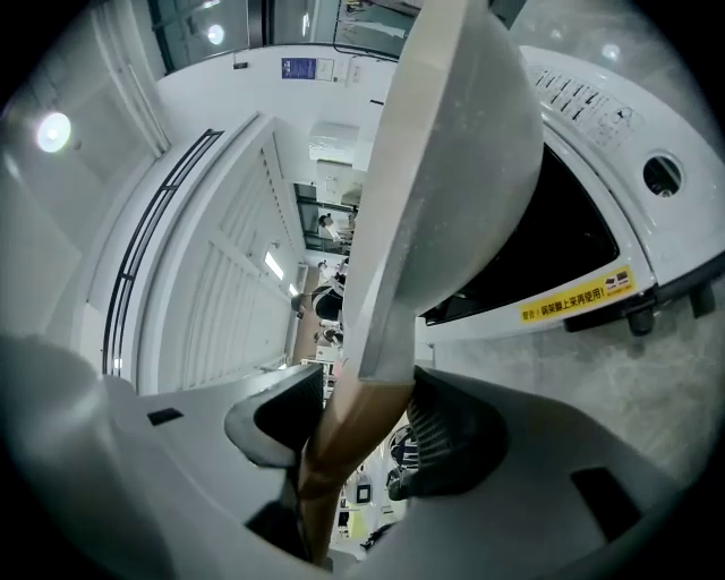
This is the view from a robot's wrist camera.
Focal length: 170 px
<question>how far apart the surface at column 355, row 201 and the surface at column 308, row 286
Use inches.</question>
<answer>102.9 in</answer>
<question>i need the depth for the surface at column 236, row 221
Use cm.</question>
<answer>182.2 cm</answer>
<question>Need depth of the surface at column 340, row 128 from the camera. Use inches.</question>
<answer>64.6 in</answer>
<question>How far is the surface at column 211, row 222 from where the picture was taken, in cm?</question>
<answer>120.0 cm</answer>
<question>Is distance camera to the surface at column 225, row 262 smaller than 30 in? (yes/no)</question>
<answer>no</answer>
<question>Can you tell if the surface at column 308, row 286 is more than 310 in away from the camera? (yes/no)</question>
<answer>no</answer>
